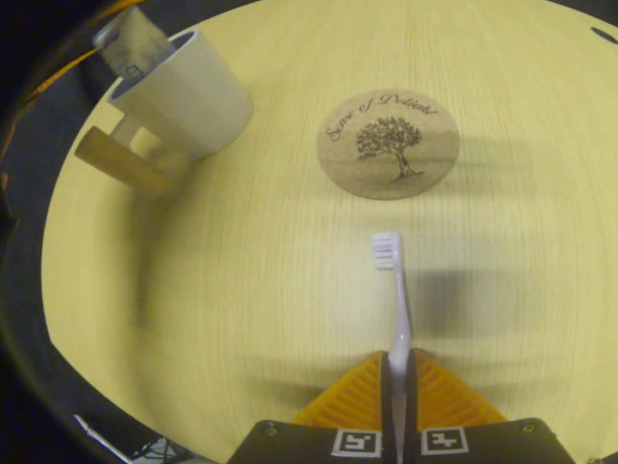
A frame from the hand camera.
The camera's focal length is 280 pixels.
The worktop at [578, 228] sits 0.10 metres from the camera.
The distance from the camera to the white cup at [187, 99] is 0.13 metres.
The camera depth at point [248, 205] is 0.16 metres.
The actual distance between point [558, 215] and the cork coaster at [389, 143] is close to 0.10 metres.
The vector from the worktop at [578, 228] to the toothbrush at [401, 350] has a length of 0.12 metres.
In camera coordinates, the cork coaster at [389, 143] has a depth of 0.14 metres.
The toothbrush at [401, 350] has a depth from the camera of 0.12 metres.
